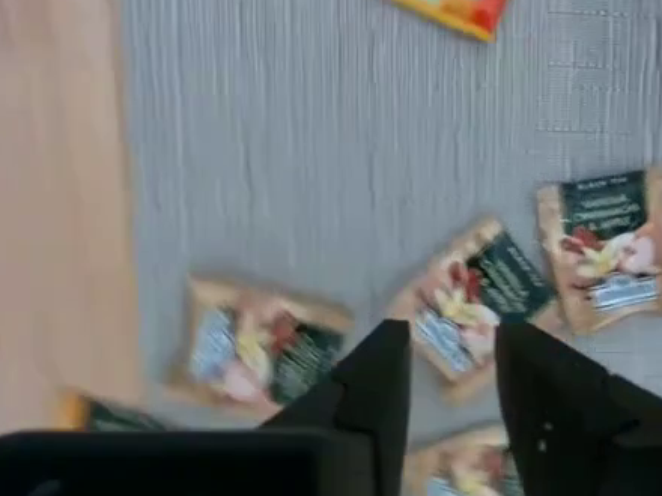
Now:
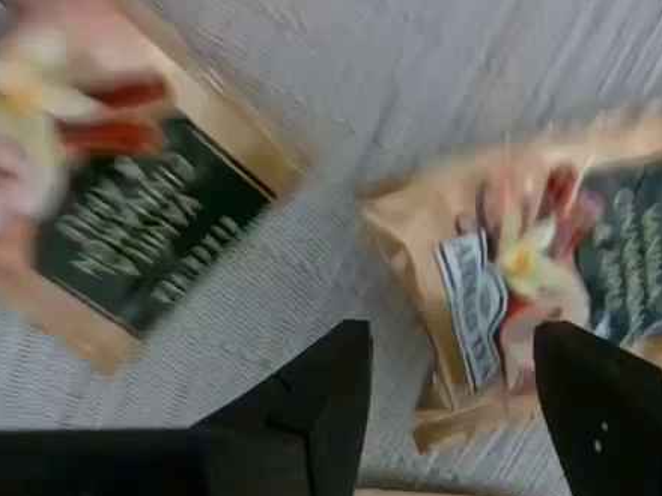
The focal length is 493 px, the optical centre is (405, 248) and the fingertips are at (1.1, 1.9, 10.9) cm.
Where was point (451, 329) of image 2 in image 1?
[437, 353]
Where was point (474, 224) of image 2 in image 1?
[424, 306]
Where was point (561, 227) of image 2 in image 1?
[467, 288]
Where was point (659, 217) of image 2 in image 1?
[507, 265]
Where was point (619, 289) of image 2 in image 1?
[506, 302]
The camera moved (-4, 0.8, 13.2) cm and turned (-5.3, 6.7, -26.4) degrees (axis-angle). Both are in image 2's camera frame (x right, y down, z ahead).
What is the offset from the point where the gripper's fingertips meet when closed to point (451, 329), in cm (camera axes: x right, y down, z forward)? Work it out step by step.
Match in image 1: (437, 353)
Lens distortion: small
Corrected for the turn = (437, 353) rotated by (5.3, -6.7, 26.4) degrees = (342, 298)
Shift in x = 342 − 451 = -109 px
Pixels from centre = 342 − 405 = -63 px
Depth = (focal length × move right − pixels from centre × move ahead) / shift = (493 × (-4) − (-63) × 13.2) / (-109) = (-1972 − (-831.6)) / (-109) = -1140.4 / (-109) = 10.5 cm
Right of the camera = (x − centre x) × depth / focal length = (451 − 405) × 10.5 / 493 = 1.0 cm
Down from the camera = (y − centre y) × depth / focal length = (329 − 248) × 10.5 / 493 = 1.7 cm
Offset = (right, down, depth) − fingertips = (1.0, 1.7, 10.5) − (1.1, 1.9, 10.9) = (-0.1, -0.2, -0.4) cm
Is that point where the fingertips would close? yes
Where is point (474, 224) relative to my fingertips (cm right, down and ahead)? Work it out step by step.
Match in image 1: (424, 306)
Lens distortion: small
Corrected for the turn = (424, 306) rotated by (5.3, -6.7, 26.4) degrees = (351, 251)
Shift in x = 351 − 474 = -123 px
Pixels from centre = 351 − 405 = -54 px
Depth = (focal length × move right − pixels from centre × move ahead) / shift = (493 × (-4) − (-54) × 13.2) / (-123) = (-1972 − (-712.8)) / (-123) = -1259.2 / (-123) = 10.2 cm
Right of the camera = (x − centre x) × depth / focal length = (474 − 405) × 10.2 / 493 = 1.4 cm
Down from the camera = (y − centre y) × depth / focal length = (224 − 248) × 10.2 / 493 = -0.5 cm
Offset = (right, down, depth) − fingertips = (1.4, -0.5, 10.2) − (1.1, 1.9, 10.9) = (0.3, -2.4, -0.7) cm
Is that point where the fingertips would close? no
